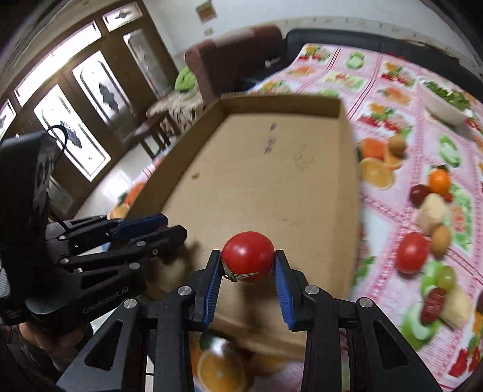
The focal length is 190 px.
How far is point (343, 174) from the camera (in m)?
0.164
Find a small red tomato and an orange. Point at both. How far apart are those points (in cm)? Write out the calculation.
Small red tomato: pixel (249, 253), depth ≈ 10.6 cm
Orange: pixel (376, 173), depth ≈ 16.9 cm
Offset in the image plane ≈ 15.8 cm
Depth offset = 16.9 - 10.6 = 6.3 cm
Distance = √(offset in the image plane² + depth offset²) = √(15.8² + 6.3²) = 17.0 cm
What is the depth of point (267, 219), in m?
0.169
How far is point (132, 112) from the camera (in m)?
2.251
